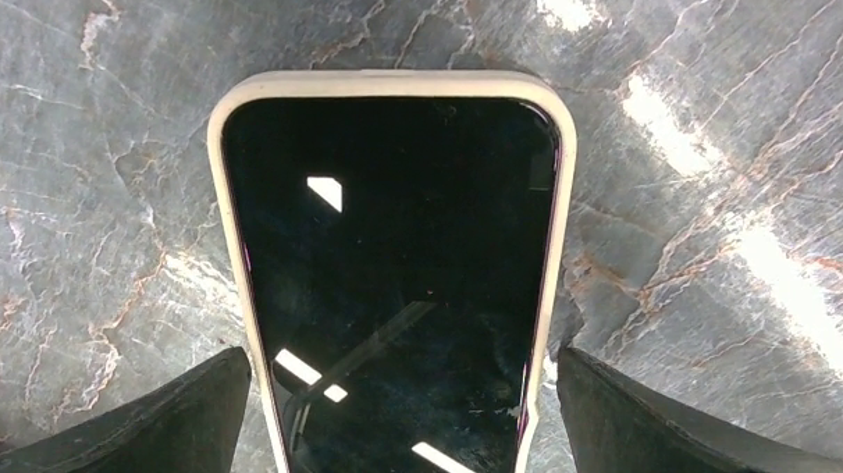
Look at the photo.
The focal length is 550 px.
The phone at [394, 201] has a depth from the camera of 4.6 inches.
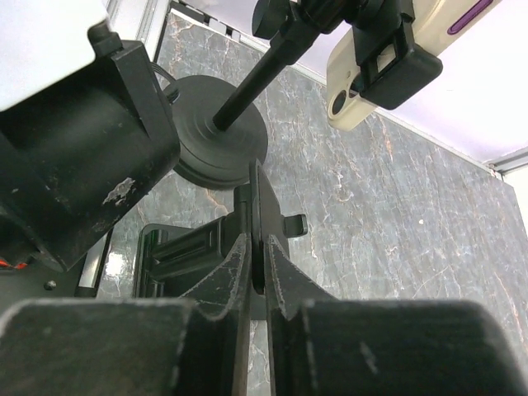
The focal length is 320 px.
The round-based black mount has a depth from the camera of 11.1 inches.
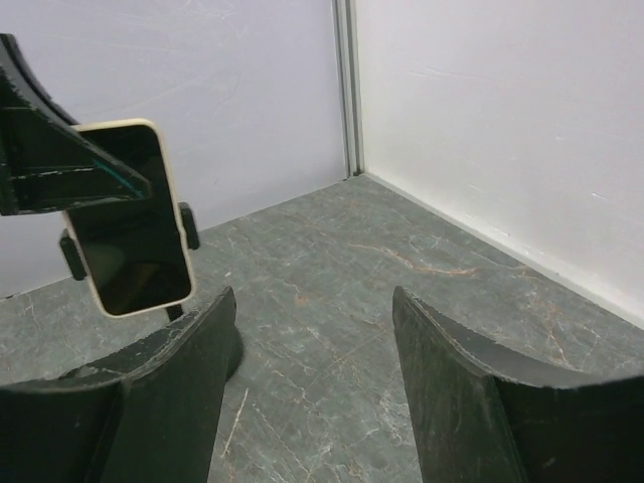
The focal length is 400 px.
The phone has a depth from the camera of 11.5 inches.
